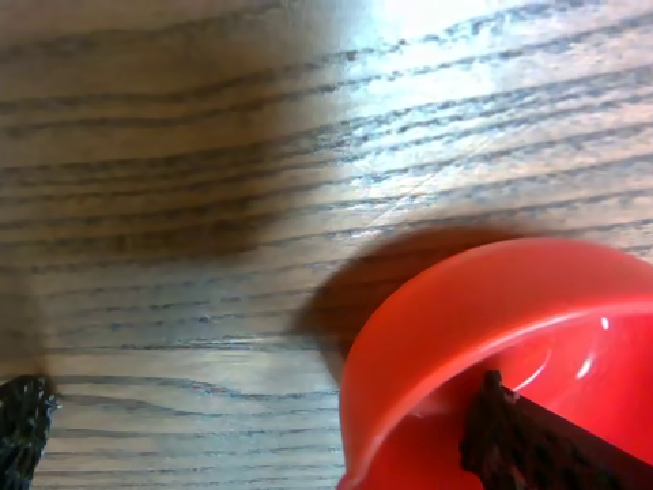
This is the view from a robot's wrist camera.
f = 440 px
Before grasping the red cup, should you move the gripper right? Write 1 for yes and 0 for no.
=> 1
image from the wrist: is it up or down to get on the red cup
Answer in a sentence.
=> It's up.
